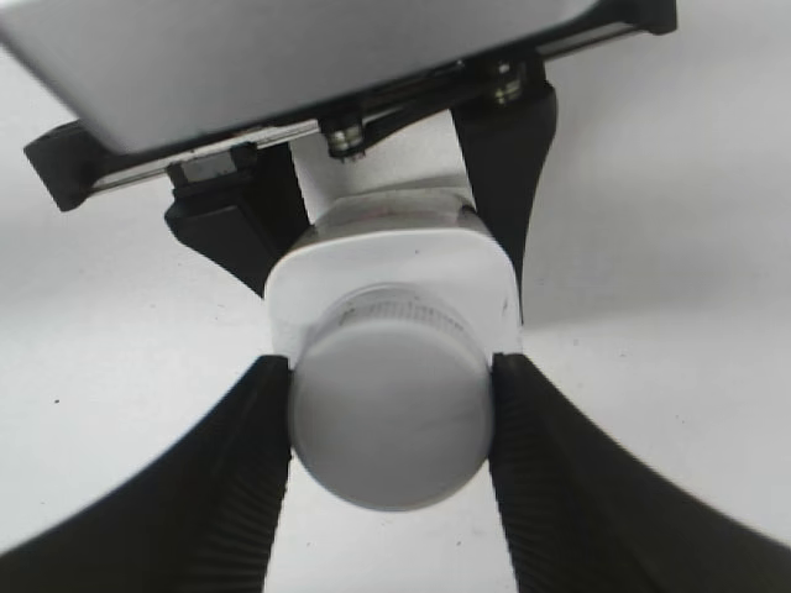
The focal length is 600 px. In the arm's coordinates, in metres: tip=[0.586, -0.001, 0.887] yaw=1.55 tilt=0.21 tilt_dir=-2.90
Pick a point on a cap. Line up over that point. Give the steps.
Cap: pixel (389, 414)
Where the gripper would land: (392, 401)
Gap right in the image ≈ 0.001 m
Gap up in the image ≈ 0.004 m
Image right, in the arm's axes = (cos(yaw), sin(yaw)) = (cos(1.55), sin(1.55)) = (0.021, 1.000)
Image up, in the arm's axes = (-sin(yaw), cos(yaw)) = (-1.000, 0.021)
Move = gap right * image right + gap up * image up = 0.001 * (0.021, 1.000) + 0.004 * (-1.000, 0.021) = (-0.004, 0.001) m
Goal = tip + move = (0.586, -0.001) + (-0.004, 0.001) = (0.582, 0.000) m
Distance to move = sqrt((-0.004)^2 + 0.001^2) = 0.004 m
Lined up before moving (within 0.02 m)? 0.004 < 0.02, so yes
